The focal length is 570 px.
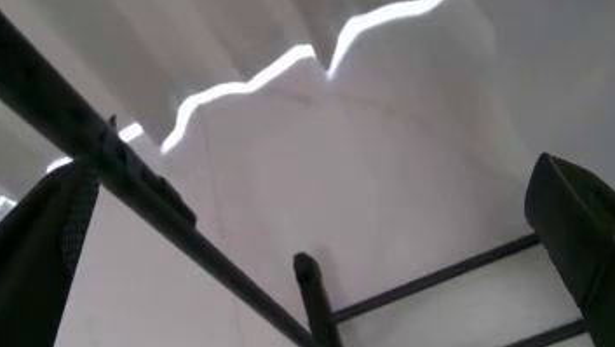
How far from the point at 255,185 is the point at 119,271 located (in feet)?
1.096

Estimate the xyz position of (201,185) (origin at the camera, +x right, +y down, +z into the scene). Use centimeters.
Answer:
(-22.5, 2.6, 117.5)

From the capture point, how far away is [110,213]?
1.225 meters

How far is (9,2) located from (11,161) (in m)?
0.450

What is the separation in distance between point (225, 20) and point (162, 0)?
0.134 meters

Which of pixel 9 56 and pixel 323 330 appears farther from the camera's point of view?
pixel 323 330

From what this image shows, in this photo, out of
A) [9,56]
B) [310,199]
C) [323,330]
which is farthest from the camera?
[310,199]

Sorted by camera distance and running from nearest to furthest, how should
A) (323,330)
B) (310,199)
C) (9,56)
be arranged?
(9,56) < (323,330) < (310,199)

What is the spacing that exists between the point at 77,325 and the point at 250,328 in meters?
0.390

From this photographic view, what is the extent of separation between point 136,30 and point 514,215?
2.611 feet

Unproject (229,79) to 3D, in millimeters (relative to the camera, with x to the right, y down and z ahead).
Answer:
(-179, -213, 1275)

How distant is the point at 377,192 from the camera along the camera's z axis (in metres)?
1.019

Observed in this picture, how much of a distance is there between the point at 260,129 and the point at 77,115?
0.794 metres

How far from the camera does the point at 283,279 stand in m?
0.990

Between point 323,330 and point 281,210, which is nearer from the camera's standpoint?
point 323,330

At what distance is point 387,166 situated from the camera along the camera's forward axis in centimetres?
104.1

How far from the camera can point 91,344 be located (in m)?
1.062

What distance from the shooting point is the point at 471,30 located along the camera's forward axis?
113.5 cm

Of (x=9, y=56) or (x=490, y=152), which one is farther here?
(x=490, y=152)

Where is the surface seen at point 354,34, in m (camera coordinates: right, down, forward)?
(0.099, -0.299, 1.229)

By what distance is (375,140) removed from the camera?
3.544ft

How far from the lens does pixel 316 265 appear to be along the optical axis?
0.969 meters

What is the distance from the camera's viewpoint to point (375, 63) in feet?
3.862
